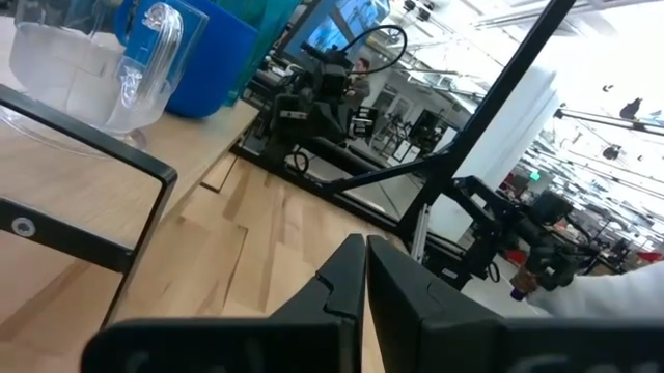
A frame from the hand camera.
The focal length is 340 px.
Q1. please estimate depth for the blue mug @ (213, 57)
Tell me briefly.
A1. Around 283 mm.

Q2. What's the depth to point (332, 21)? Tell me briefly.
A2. Somewhere near 1063 mm.

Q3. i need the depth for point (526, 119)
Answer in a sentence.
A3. Point (526, 119) sits about 3879 mm away.

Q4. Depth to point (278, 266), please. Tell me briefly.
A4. Roughly 446 mm.

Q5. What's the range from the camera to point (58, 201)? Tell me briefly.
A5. Looks like 144 mm.

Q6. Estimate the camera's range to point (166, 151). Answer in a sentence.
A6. I'd estimate 227 mm.

